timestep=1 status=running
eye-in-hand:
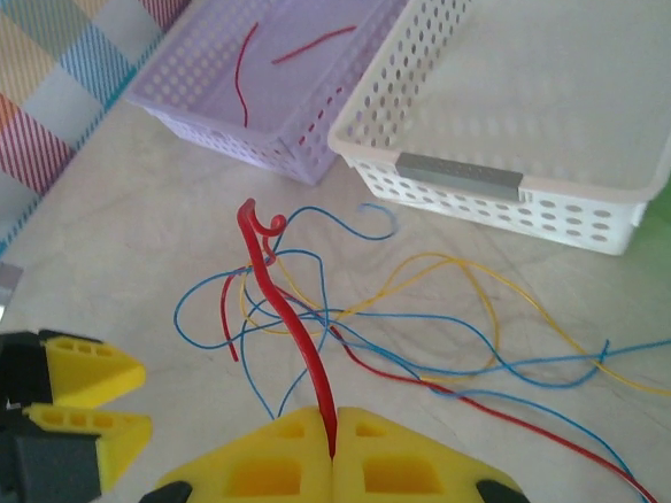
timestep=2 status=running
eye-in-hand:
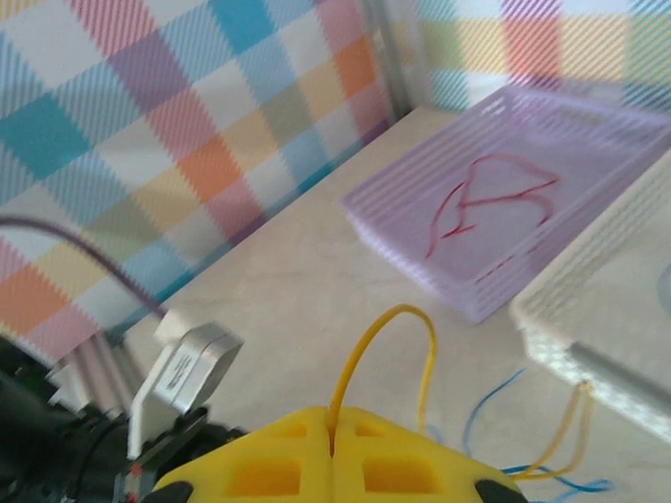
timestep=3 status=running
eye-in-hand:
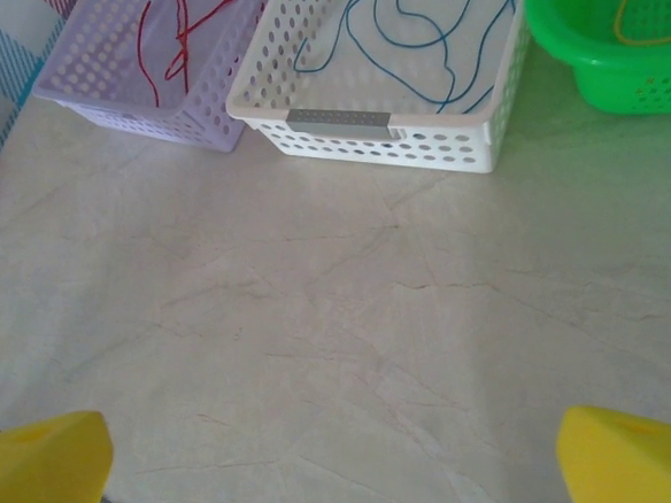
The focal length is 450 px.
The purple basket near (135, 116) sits 41.9 centimetres from the camera.
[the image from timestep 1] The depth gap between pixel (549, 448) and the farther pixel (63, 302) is 24.1 centimetres.
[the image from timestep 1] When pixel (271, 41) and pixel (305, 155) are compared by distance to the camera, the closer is pixel (305, 155).
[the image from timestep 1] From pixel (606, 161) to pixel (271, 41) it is 42.9 centimetres.
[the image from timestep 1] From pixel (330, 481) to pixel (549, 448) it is 24.7 centimetres.
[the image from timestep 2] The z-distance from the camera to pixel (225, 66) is 72.4 centimetres.
